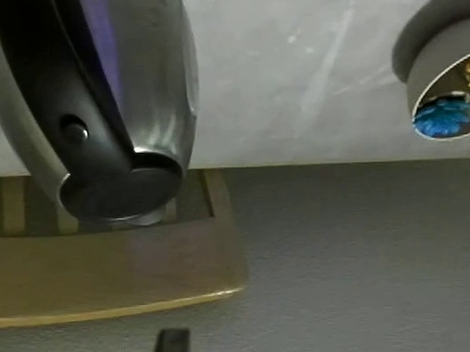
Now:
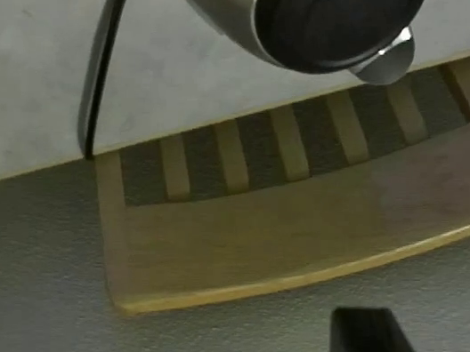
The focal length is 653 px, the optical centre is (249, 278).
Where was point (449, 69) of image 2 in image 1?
[203, 174]
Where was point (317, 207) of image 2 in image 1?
[80, 263]
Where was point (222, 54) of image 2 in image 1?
hidden
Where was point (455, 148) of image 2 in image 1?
[194, 237]
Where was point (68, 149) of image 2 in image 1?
out of view
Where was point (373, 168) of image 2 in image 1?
[130, 239]
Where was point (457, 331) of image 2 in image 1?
out of view
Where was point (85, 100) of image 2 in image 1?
out of view
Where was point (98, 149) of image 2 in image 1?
out of view
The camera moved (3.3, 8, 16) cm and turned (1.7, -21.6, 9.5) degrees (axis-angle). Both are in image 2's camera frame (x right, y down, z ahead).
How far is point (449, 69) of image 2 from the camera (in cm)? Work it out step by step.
Same point in image 1: (203, 174)
Lens distortion: small
With the camera's turn undone = (203, 174) rotated by (-1.7, 21.6, -9.5) degrees = (438, 178)
Shift in y = 178 - 69 = 109 px
Pixels from centre = 178 - 278 = -100 px
Depth = (focal length * move down - pixels from centre * move ahead) / shift = (653 * 8 - (-100) * 16) / 109 = (5224 - (-1600)) / 109 = 6824 / 109 = 62.6 cm
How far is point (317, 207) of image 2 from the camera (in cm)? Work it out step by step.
Same point in image 1: (80, 263)
Lens distortion: small
With the camera's turn undone = (80, 263) rotated by (-1.7, 21.6, -9.5) degrees = (331, 290)
Shift in y = 290 - 207 = 83 px
Pixels from centre = 290 - 278 = 12 px
Depth = (focal length * move down - pixels from centre * move ahead) / shift = (653 * 8 - 12 * 16) / 83 = (5224 - 192) / 83 = 5032 / 83 = 60.6 cm
